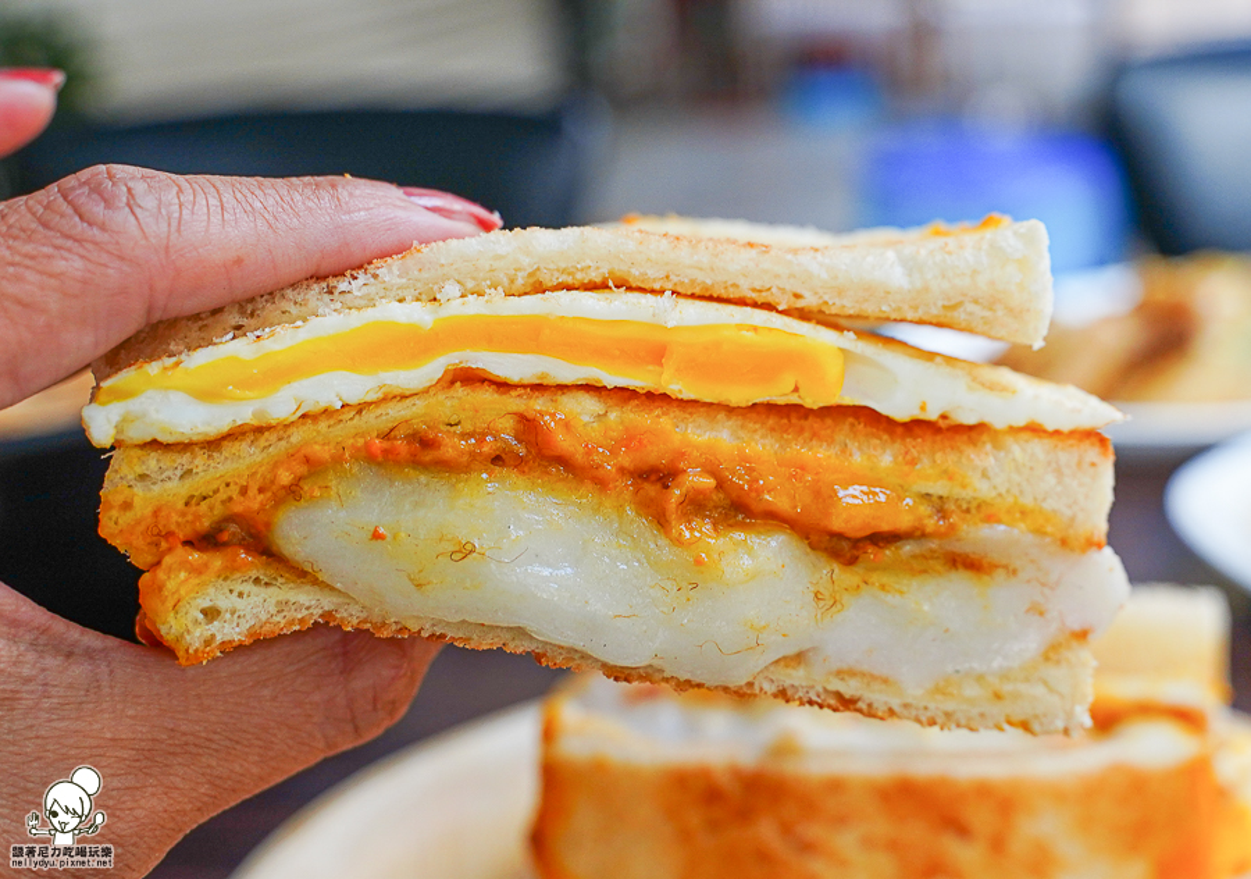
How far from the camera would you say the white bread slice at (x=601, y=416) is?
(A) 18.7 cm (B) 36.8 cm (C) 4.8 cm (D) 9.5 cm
A
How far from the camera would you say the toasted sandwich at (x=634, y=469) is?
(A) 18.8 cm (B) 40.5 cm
A
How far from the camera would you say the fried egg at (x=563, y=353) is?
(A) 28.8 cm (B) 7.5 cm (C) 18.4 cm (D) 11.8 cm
C
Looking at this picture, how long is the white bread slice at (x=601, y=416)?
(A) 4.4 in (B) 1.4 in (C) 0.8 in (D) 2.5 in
A
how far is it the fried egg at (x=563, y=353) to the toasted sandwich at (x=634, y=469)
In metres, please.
0.016 m
